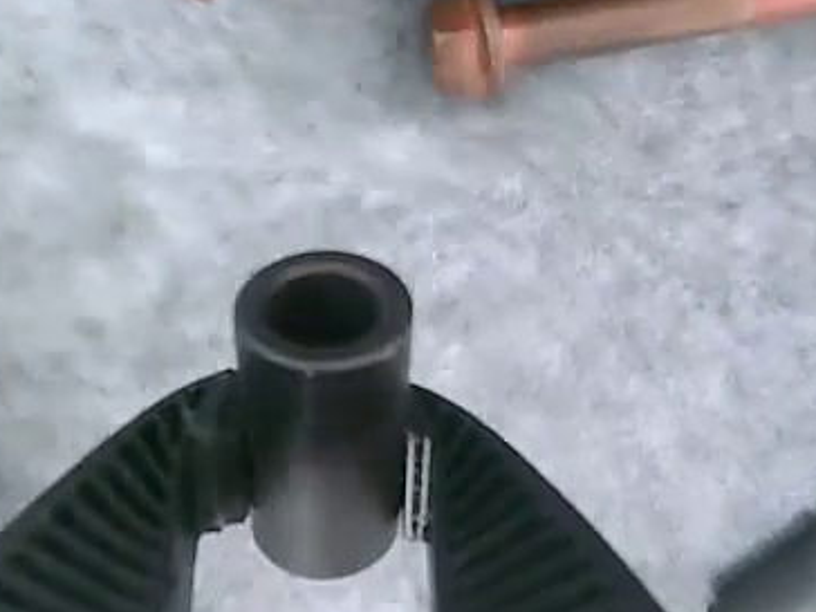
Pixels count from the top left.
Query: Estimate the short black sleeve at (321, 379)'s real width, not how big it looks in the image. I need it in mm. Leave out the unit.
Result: 18
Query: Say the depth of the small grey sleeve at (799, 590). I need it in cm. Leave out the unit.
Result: 19.4
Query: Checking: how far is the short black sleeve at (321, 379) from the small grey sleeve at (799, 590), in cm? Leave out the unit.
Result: 13.4
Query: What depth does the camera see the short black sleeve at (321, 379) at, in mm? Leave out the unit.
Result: 105
